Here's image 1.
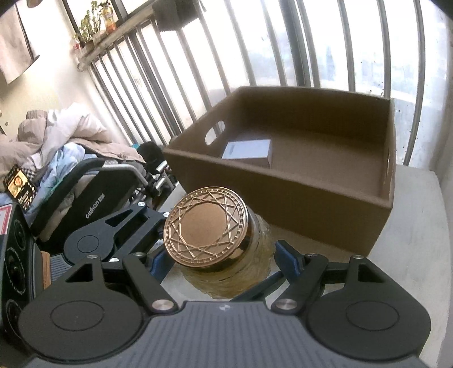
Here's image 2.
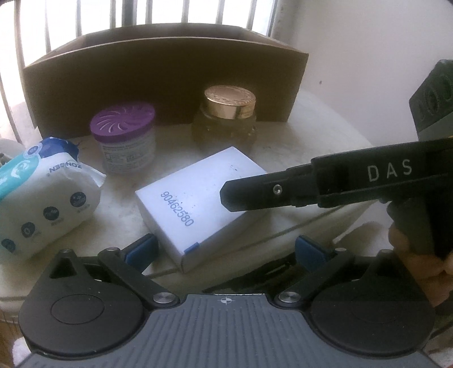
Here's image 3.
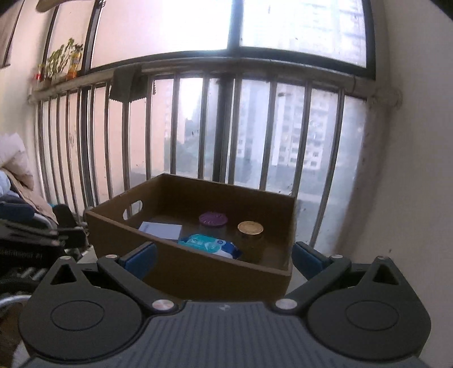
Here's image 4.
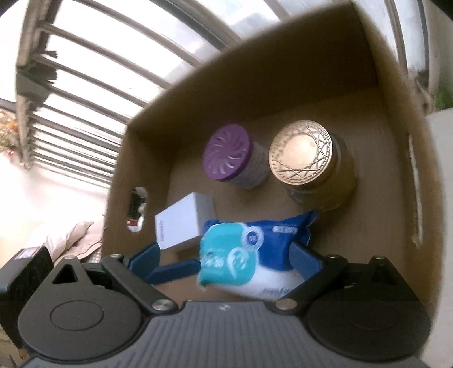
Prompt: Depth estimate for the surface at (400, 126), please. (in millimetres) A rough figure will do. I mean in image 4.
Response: Depth: 118 mm.

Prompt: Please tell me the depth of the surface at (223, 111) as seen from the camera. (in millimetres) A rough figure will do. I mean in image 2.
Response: Estimated at 181 mm.

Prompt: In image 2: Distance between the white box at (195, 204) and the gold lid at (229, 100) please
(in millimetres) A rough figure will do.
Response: Around 106 mm, point to point.

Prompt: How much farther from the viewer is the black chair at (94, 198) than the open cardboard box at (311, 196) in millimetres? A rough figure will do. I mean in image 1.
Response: Close to 298 mm.

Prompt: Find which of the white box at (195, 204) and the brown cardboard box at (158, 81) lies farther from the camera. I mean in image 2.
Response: The brown cardboard box, by depth.

